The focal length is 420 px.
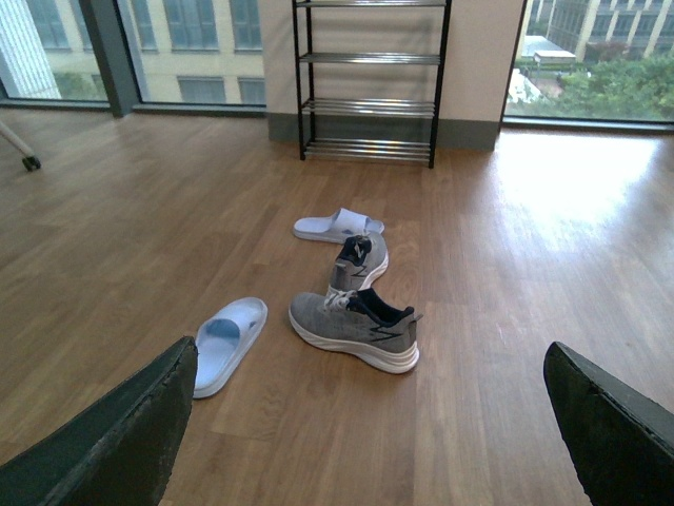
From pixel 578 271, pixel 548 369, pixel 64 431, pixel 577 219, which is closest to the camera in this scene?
pixel 64 431

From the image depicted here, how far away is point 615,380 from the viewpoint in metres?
0.08

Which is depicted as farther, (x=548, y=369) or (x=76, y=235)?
(x=76, y=235)

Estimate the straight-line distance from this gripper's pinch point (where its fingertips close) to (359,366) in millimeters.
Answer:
677

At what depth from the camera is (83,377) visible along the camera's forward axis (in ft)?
2.38

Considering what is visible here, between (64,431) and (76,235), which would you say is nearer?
(64,431)

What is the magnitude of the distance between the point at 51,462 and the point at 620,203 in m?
1.57

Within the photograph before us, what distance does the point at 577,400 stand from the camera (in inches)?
3.40

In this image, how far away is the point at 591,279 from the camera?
970 millimetres

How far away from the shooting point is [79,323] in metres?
0.84

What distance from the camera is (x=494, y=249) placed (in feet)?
3.57

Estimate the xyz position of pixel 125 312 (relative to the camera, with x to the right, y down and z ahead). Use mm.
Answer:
(-440, 114, 869)

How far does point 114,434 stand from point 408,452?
2.024 ft

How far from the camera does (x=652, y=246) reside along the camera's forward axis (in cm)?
109.5

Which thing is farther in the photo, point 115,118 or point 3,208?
point 115,118

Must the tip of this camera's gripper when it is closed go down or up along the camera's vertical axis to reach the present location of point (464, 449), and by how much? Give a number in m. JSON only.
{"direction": "down", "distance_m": 0.260}

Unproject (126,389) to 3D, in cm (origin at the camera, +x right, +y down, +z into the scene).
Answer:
(-3.9, 2.4, 7.7)

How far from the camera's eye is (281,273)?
3.259 ft

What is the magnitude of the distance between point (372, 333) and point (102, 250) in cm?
76.6

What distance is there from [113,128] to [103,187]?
30.62 inches

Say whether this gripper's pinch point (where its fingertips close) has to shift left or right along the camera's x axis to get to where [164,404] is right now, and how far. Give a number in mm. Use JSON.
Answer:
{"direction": "left", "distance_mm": 42}

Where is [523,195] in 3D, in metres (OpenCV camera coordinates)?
(0.613, -0.205, 1.371)

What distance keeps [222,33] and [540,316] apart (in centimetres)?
189.7

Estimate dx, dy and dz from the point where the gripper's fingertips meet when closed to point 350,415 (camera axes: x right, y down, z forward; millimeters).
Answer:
(13, 227, 563)

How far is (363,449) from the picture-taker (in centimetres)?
61.5

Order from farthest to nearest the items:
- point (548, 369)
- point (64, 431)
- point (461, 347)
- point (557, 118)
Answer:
point (557, 118) → point (461, 347) → point (548, 369) → point (64, 431)

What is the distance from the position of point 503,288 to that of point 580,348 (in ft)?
0.69
